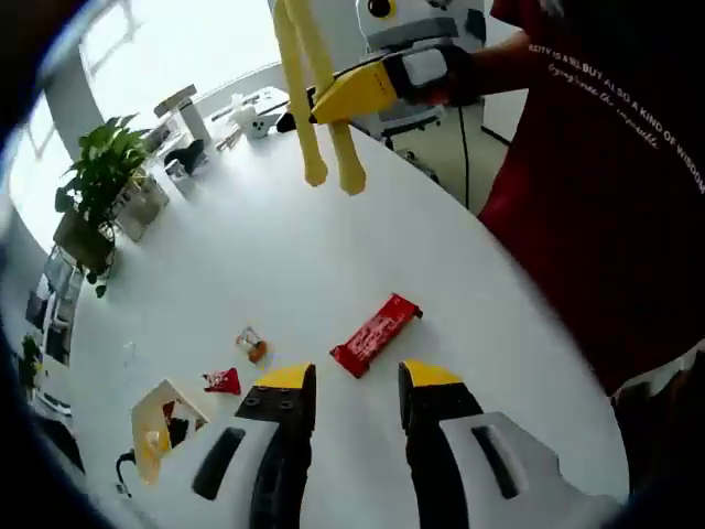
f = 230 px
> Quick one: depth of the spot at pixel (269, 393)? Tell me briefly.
The spot at pixel (269, 393) sits about 3.0 inches away.
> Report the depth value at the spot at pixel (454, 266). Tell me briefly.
Estimated at 9.4 inches.
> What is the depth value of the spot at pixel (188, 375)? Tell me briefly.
Estimated at 7.9 inches.
